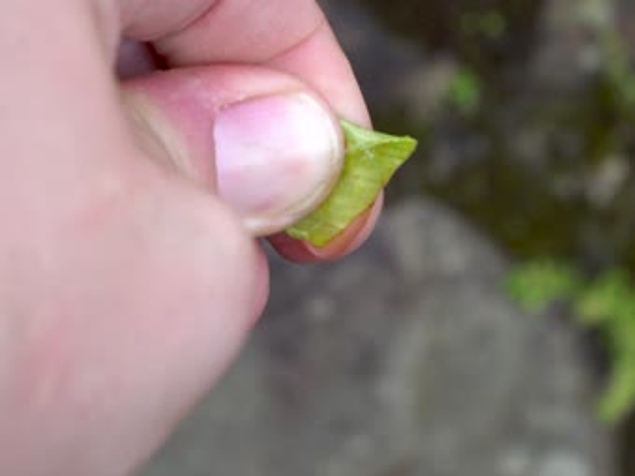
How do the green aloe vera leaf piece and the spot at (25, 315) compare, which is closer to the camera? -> the spot at (25, 315)
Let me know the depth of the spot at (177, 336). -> 16.2 cm
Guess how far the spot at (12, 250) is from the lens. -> 14.8 cm
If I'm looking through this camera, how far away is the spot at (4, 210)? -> 14.7 cm
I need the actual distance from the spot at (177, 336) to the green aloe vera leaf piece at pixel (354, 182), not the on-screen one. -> 4.3 cm
